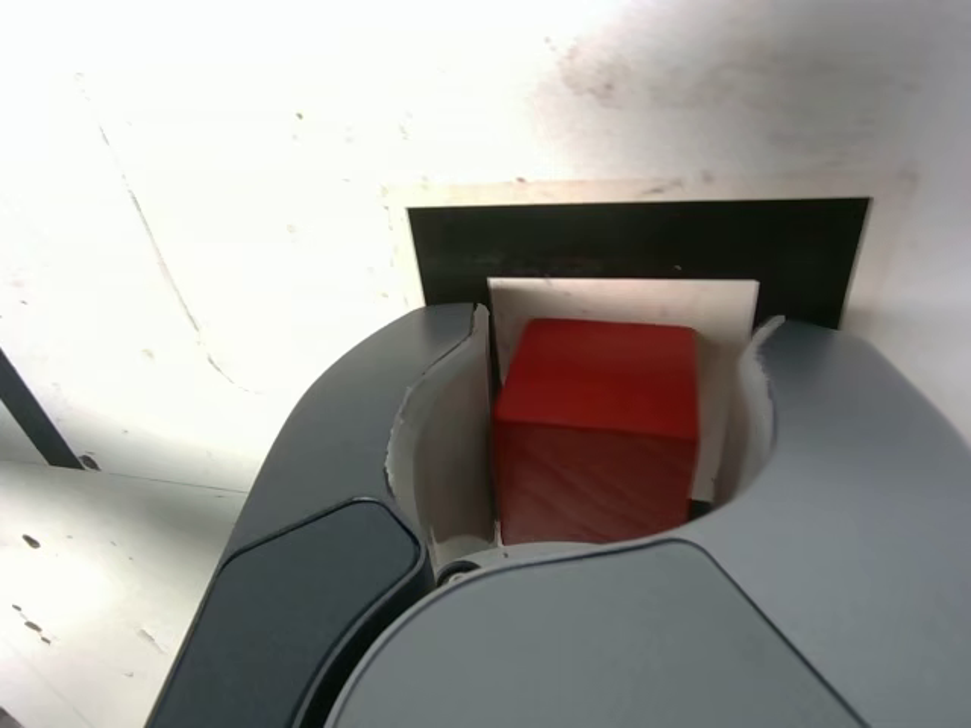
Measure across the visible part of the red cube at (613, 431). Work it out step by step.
Physical size ≈ 3.9 cm
Edge pixels: (493, 431), (697, 431)
Size in the image = 697 − 493 = 204 px
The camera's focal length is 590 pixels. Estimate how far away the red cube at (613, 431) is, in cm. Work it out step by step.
Distance from the camera = focal length × physical size ÷ size in the image = 590 × 3.9 ÷ 204 = 11.3 cm
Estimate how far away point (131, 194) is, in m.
0.159
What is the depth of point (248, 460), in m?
0.214
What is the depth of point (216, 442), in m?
0.213
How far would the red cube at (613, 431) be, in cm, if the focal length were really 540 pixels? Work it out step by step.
Distance from the camera = focal length × physical size ÷ size in the image = 540 × 3.9 ÷ 204 = 10.3 cm
